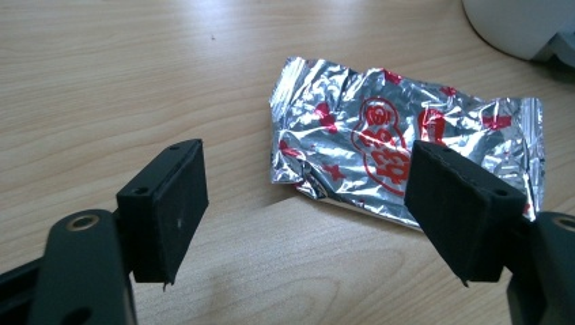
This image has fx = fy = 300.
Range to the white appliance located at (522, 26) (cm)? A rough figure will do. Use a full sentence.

The camera sees the white appliance located at (522, 26) at a depth of 25 centimetres.

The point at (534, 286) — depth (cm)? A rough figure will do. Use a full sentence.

Along the camera's viewing axis, the point at (534, 286) is 6 centimetres out.

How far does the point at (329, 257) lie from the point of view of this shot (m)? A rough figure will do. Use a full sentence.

Measured from the camera, the point at (329, 257) is 0.14 metres away.

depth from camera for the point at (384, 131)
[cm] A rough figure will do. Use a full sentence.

The distance between the lens and the point at (384, 131) is 18 centimetres.

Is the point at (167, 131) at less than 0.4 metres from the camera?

yes

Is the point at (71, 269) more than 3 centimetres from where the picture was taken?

yes

